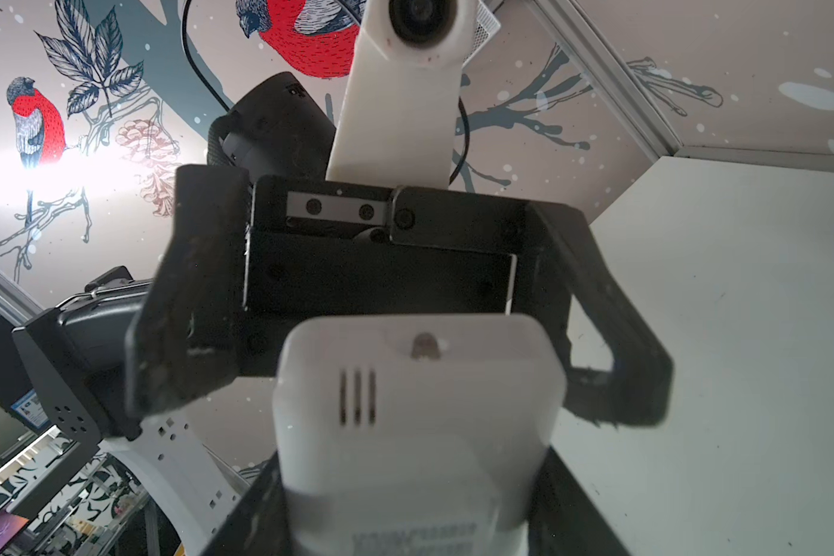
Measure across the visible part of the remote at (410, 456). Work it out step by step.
Physical span ≈ 4.9 cm
Edges: (279, 456), (545, 456)
Apparent span = 545 - 279 = 266 px
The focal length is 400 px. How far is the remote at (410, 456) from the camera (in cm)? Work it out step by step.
Distance from the camera = focal length * physical span / apparent span = 400 * 4.9 / 266 = 7.4 cm
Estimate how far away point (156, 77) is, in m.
0.693
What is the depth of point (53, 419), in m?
0.348
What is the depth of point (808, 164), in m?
0.421
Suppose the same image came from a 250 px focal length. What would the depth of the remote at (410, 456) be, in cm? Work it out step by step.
Distance from the camera = focal length * physical span / apparent span = 250 * 4.9 / 266 = 4.6 cm
